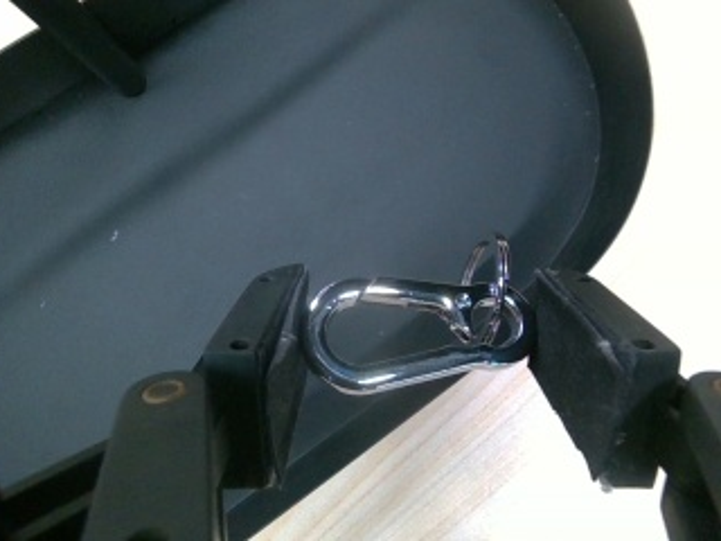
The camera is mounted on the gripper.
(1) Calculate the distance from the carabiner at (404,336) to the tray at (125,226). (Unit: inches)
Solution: Just about 4.2 inches.
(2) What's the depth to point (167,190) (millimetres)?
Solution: Looks like 174 millimetres.
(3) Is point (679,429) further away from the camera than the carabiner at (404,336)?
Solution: no
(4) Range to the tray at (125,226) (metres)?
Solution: 0.172 metres.
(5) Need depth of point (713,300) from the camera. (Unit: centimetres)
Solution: 18.9 centimetres or so.
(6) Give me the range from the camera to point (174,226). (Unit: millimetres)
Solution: Depth: 174 millimetres.
